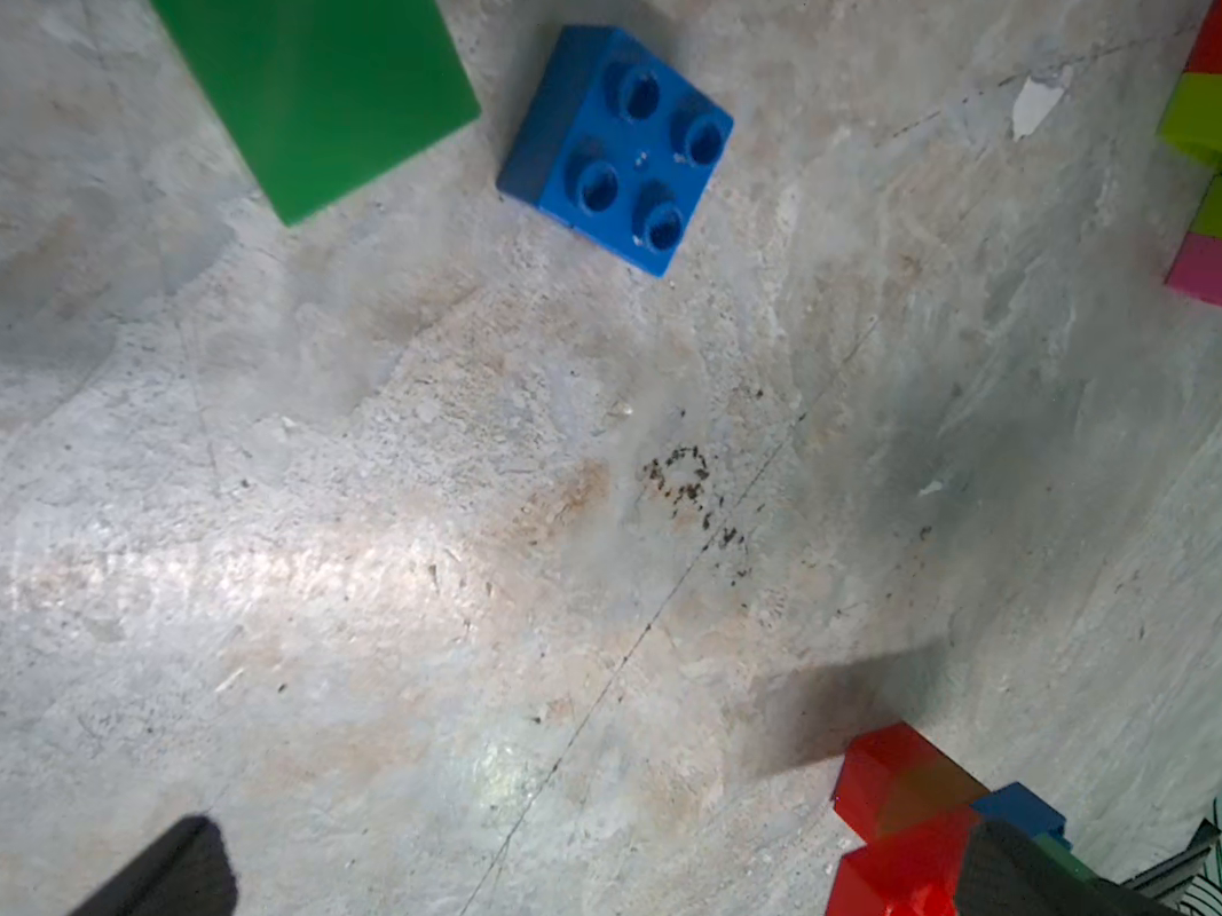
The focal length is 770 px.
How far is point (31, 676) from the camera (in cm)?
14.0
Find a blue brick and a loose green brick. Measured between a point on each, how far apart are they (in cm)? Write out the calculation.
Blue brick: at (615, 150), depth ≈ 13.8 cm
Loose green brick: at (290, 5), depth ≈ 9.6 cm
Gap in the image plane ≈ 4.2 cm
Depth gap = 13.8 - 9.6 = 4.2 cm
Distance = sqrt(gap in the image plane^2 + depth gap^2) = sqrt(4.2^2 + 4.2^2) = 5.9 cm
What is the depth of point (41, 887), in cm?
15.5
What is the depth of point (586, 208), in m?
0.136
